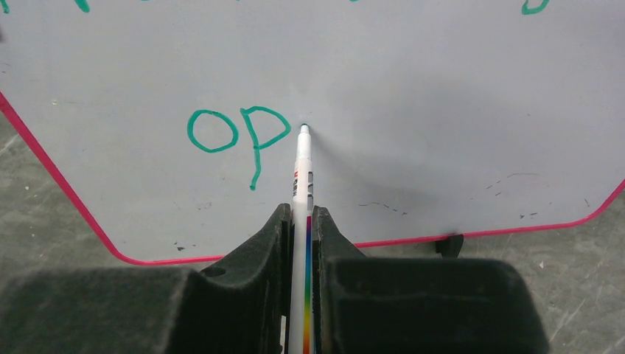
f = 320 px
For a 2 inches opening, is the writing near x=246, y=110 narrow enough?

Yes

How far apart, point to point, are the marker near x=300, y=328 and the whiteboard near x=456, y=97? Use inches.

About 6.3 inches

Please tell me the depth of the writing near x=246, y=110 as seen from the camera. Use inches.

About 7.4 inches

which one is more distant the whiteboard near x=456, y=97 or the marker near x=300, y=328

The whiteboard

